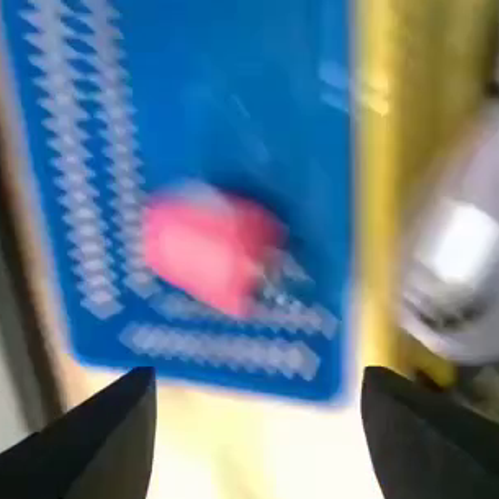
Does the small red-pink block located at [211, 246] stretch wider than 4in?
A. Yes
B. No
B
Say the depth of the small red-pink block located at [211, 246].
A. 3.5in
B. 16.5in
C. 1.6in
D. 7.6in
D
